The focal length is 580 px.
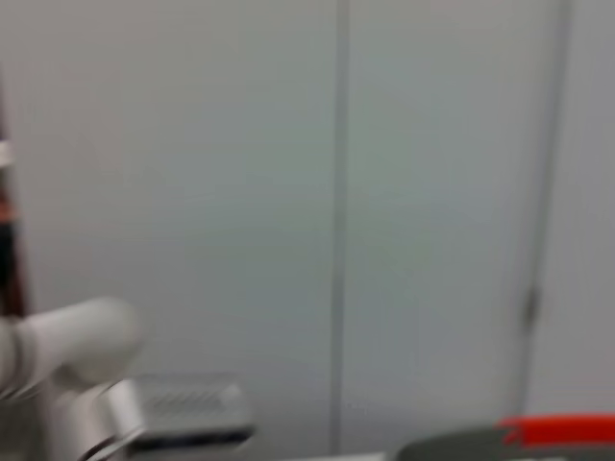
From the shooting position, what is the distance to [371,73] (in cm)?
60.4

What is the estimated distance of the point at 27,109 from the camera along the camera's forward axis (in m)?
0.609

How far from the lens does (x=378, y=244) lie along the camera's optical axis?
657 millimetres

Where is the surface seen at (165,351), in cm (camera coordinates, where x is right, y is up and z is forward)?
(-17.3, -13.7, 68.8)

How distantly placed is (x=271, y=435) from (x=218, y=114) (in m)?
0.393

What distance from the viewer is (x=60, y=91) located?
1.984ft

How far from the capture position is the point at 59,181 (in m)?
0.631

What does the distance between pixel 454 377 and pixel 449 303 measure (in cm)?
9.9

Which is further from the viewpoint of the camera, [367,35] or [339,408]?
[339,408]

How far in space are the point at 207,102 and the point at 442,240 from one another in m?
0.298

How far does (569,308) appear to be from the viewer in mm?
681

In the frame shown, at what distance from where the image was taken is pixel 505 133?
621 millimetres

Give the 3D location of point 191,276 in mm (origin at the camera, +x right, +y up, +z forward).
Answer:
(-138, -47, 663)

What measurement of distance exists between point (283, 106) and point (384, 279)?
22.5 centimetres

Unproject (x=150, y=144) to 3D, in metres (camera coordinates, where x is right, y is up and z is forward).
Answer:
(-0.173, 0.096, 0.621)

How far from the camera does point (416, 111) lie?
2.017 feet

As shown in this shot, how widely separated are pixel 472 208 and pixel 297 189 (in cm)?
19.4

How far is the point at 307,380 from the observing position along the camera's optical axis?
27.76 inches

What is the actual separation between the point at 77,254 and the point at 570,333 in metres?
0.575
